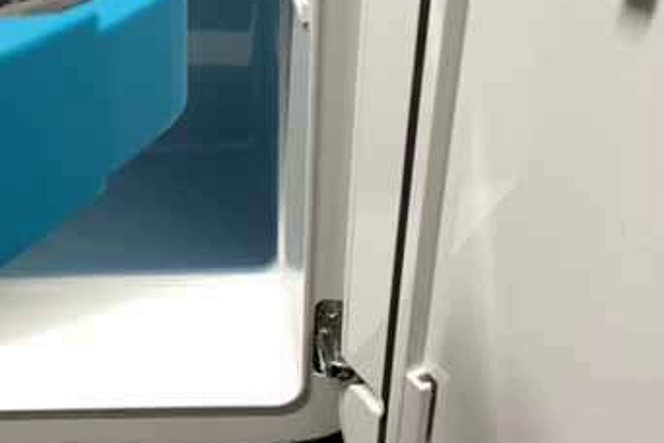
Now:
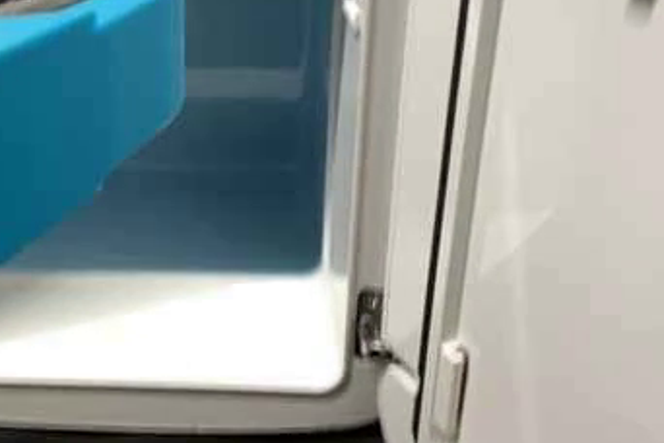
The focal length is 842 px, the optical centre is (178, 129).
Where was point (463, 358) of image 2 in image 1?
[430, 385]
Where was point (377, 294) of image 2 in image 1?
[336, 304]
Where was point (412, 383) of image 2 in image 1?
[376, 407]
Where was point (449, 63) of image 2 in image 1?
[409, 64]
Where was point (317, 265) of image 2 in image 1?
[272, 259]
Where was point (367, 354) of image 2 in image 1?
[327, 369]
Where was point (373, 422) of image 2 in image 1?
[335, 434]
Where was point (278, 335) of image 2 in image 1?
[233, 340]
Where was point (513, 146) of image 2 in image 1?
[483, 162]
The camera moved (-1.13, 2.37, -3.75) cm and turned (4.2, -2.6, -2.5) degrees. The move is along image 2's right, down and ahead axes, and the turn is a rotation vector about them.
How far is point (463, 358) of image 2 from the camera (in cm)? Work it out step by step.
In image 1: (430, 385)
Lens distortion: small
With the camera's turn undone = (430, 385) rotated by (-4.2, 2.6, 2.5) degrees = (466, 471)
Disparity in y = 471 - 358 = 113 px
Pixels from centre = 471 - 129 = 342 px
Depth = (focal length * move down - pixels from centre * move ahead) / disparity = (842 * 2.37 - 342 * (-3.75)) / 113 = (1995.54 - (-1282.5)) / 113 = 3278.04 / 113 = 29.0 cm
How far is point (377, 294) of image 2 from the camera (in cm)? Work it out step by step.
In image 1: (336, 304)
Lens distortion: small
With the camera's turn undone = (336, 304) rotated by (-4.2, 2.6, 2.5) degrees = (370, 379)
Disparity in y = 379 - 294 = 85 px
Pixels from centre = 379 - 129 = 250 px
Depth = (focal length * move down - pixels from centre * move ahead) / disparity = (842 * 2.37 - 250 * (-3.75)) / 85 = (1995.54 - (-937.5)) / 85 = 2933.04 / 85 = 34.5 cm
